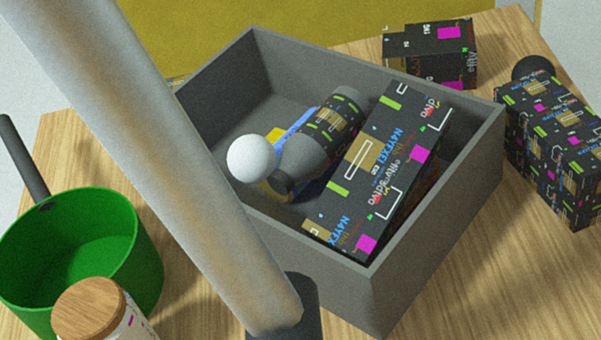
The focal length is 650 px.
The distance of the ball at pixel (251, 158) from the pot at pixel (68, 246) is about 288 mm.
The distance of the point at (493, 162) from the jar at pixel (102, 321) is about 449 mm.
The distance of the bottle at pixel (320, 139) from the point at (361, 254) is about 161 mm.
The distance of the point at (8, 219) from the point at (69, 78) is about 1895 mm.
